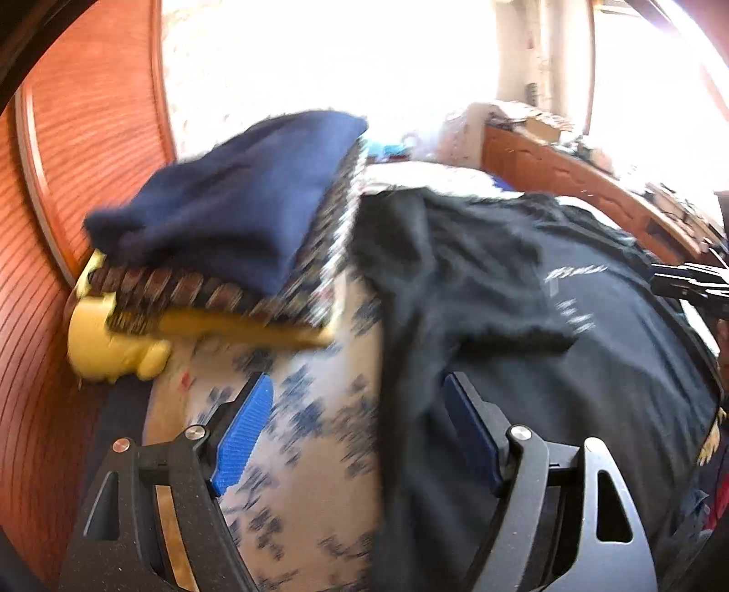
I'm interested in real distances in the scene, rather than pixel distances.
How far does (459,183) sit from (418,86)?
1.07 metres

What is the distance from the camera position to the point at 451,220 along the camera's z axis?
29.6cm

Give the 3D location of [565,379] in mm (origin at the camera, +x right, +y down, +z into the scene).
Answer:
(144, 51, 151)

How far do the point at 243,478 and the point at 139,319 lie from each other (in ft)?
0.38

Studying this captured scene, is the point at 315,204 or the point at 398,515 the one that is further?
the point at 315,204

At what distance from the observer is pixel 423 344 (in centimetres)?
17.0

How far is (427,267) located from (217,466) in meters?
0.21

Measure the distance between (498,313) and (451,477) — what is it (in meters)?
0.13

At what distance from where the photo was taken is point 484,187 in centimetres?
117.8

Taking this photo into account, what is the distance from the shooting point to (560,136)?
118.1cm

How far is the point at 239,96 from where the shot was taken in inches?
55.29

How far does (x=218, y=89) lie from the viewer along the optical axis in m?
1.32

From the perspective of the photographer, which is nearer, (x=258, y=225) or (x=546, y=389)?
(x=258, y=225)

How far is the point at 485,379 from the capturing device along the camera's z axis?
15.8 cm

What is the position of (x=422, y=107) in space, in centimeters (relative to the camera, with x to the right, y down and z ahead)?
(47.9, -147.1, 166.2)

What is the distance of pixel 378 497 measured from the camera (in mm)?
117

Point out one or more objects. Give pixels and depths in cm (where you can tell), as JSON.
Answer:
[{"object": "wooden headboard", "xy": [69, 181]}, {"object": "wooden cabinet", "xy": [592, 195]}, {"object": "yellow soft toy", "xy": [105, 346]}, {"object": "floral bedcover", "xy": [296, 433], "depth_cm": 14.2}]

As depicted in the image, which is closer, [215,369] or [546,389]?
[546,389]
